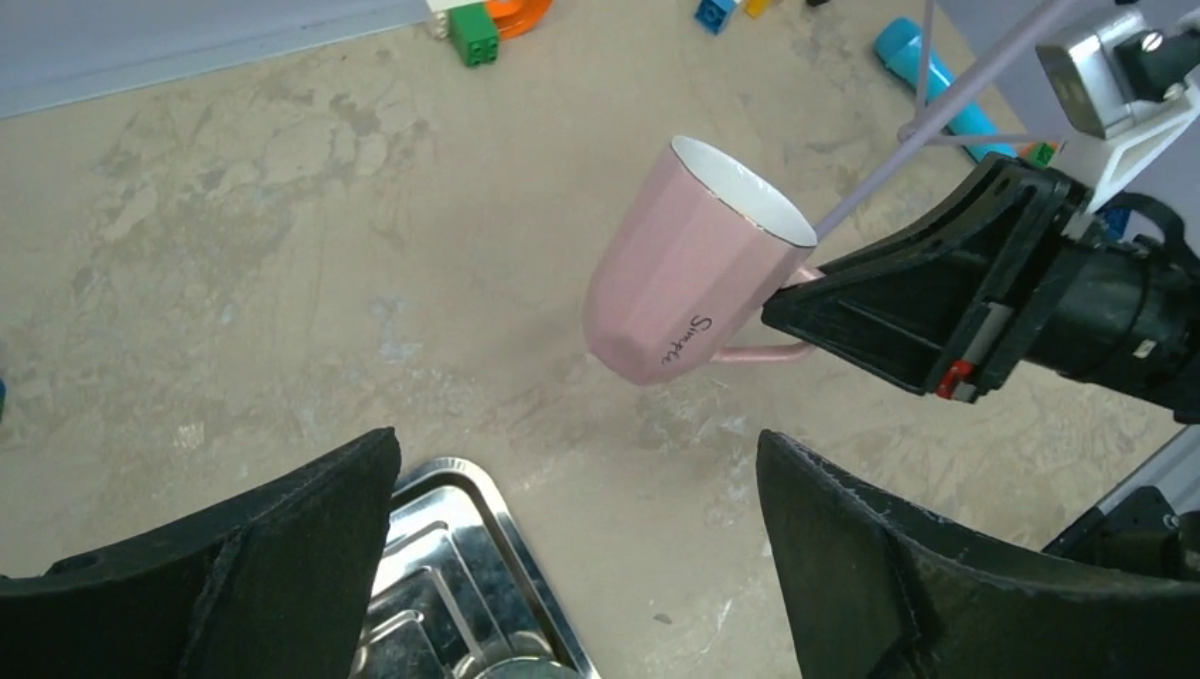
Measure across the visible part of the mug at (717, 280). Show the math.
True span ≈ 11.7 cm
Opposite edges: (660, 382), (772, 185)
Span in the image = √((772 - 660)² + (382 - 185)²) = 227 px
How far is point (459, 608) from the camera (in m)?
0.428
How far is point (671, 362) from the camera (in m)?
0.302
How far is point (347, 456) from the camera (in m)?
0.121
